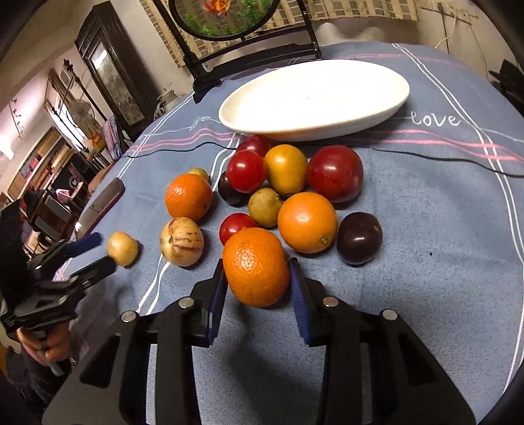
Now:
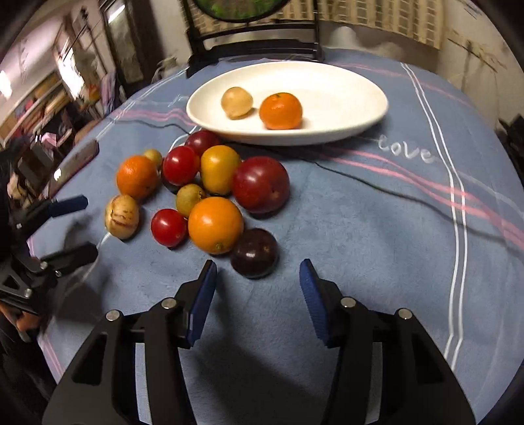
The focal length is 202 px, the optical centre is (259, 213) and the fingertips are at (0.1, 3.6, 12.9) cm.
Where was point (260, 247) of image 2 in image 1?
[371, 227]
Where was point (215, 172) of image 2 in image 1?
[286, 171]
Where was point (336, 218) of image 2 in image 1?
[410, 192]
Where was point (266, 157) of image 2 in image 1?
[334, 146]
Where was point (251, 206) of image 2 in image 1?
[335, 196]
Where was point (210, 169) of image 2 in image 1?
[280, 169]
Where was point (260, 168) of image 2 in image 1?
[338, 156]
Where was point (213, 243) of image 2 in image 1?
[318, 238]
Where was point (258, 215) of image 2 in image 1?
[340, 204]
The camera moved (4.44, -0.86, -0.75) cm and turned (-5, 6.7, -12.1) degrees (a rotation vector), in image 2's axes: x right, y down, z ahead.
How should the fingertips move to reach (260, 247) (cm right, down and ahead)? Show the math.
In image 1: (371, 227)
Lens distortion: too large to triangulate
Depth by eye ≈ 11.2 cm
Right of the camera = (x - centre x) × depth / focal length = (260 - 259) × 11.2 / 202 = 0.1 cm
Down from the camera = (y - centre y) × depth / focal length = (247 - 213) × 11.2 / 202 = 1.9 cm
From the fingertips = (right, down, depth) - fingertips = (0.1, 1.9, 11.2) - (0.1, 3.6, 12.9) = (0.0, -1.7, -1.7) cm
Between the fingers? no
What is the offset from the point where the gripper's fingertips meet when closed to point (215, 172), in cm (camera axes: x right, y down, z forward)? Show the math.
In image 1: (286, 171)
Lens distortion: small
Without the rotation = (286, 171) rotated by (5, -6.7, 12.1) degrees = (273, 157)
Shift in x = 273 - 215 = 58 px
Pixels from centre = 273 - 259 = 14 px
Depth = (focal length × move right - pixels from centre × move ahead) / shift = (202 × 4.44 - 14 × (-0.75)) / 58 = (896.88 - (-10.5)) / 58 = 907.38 / 58 = 15.6 cm
Right of the camera ≈ -3.6 cm
Down from the camera ≈ -3.3 cm
From the fingertips = (right, down, depth) - fingertips = (-3.6, -3.3, 15.6) - (0.1, 3.6, 12.9) = (-3.7, -6.9, 2.7) cm
Between the fingers? no
